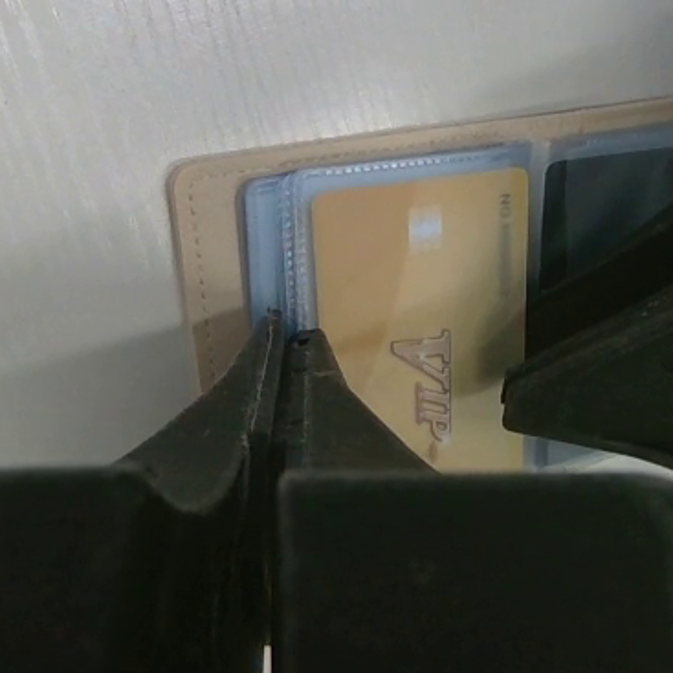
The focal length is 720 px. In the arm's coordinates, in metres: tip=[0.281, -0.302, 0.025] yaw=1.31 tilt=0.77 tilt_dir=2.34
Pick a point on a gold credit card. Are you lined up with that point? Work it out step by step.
Gold credit card: at (420, 259)
Where the gripper would land if it went straight down: (280, 331)
Offset right in the picture ≈ 0.030 m
Offset up in the picture ≈ 0.014 m
Picture right, in the arm's axes = (cos(yaw), sin(yaw)) = (cos(1.31), sin(1.31)) = (0.258, 0.966)
Picture up, in the arm's axes = (-sin(yaw), cos(yaw)) = (-0.966, 0.258)
Move = offset right × picture right + offset up × picture up = 0.030 × (0.258, 0.966) + 0.014 × (-0.966, 0.258) = (-0.006, 0.033) m
New position = tip + move = (0.281, -0.302) + (-0.006, 0.033) = (0.275, -0.269) m
Length of the move = √((-0.006)² + 0.033²) = 0.034 m
Lined up (within 0.02 m)? 0.034 ≥ 0.02, so no
